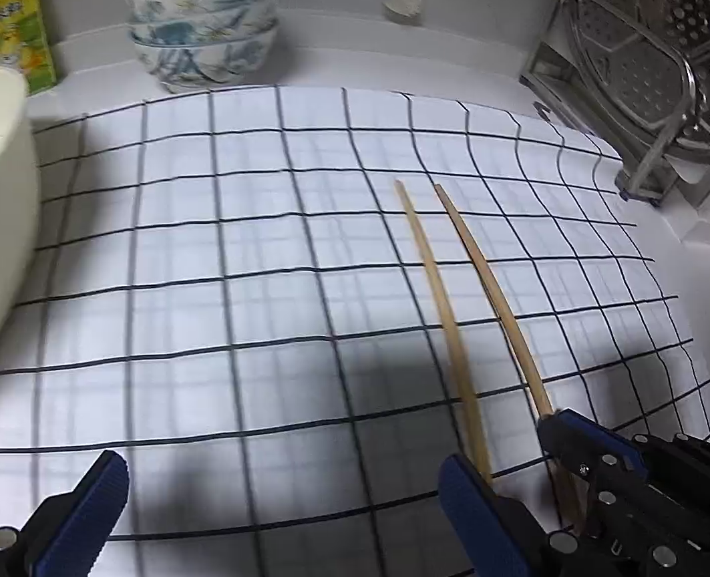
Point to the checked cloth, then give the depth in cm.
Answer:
[217, 296], 18.5 cm

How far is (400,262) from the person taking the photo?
8.72 inches

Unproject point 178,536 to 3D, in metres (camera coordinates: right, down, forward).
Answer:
(-0.064, 0.092, 0.122)

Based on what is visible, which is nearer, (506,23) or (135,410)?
(135,410)

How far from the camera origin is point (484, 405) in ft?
0.601

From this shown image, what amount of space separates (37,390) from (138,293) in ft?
0.224

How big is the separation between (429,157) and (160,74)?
0.206m

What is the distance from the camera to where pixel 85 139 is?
225 mm

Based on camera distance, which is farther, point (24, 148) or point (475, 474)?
point (24, 148)

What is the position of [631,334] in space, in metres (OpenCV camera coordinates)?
(0.195, 0.024, 0.237)

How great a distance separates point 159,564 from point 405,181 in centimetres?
25.0

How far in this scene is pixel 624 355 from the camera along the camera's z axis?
22.5cm

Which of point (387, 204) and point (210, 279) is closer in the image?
point (210, 279)

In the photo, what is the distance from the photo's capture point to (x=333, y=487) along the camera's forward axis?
5.81 inches

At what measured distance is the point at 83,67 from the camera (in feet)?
0.995

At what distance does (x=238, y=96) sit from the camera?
0.257 metres

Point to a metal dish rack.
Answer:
[645, 95]

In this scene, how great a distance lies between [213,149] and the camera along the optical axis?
9.50 inches

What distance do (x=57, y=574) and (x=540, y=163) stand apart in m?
0.378
